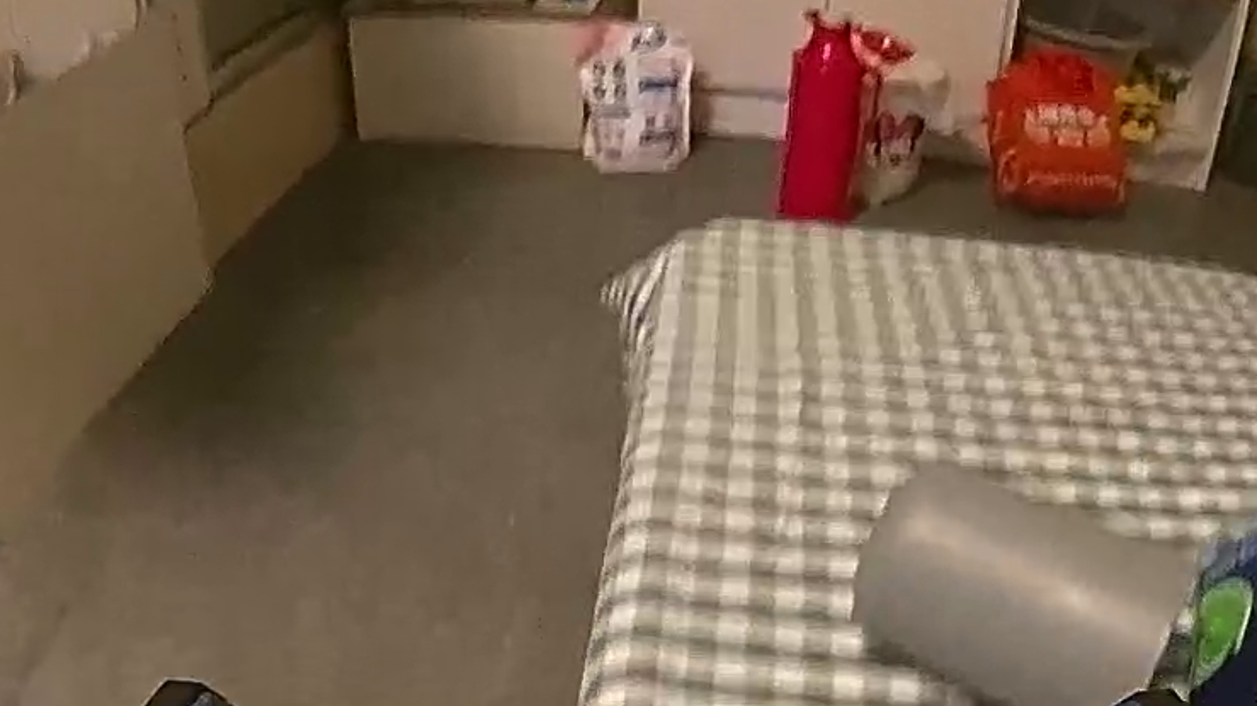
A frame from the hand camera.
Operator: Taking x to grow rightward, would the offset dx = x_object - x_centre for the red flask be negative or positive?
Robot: positive
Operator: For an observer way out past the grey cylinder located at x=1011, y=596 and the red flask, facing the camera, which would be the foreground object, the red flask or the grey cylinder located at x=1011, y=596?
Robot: the red flask
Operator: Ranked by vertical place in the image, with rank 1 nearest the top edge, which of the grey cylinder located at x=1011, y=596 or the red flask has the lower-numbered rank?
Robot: the red flask
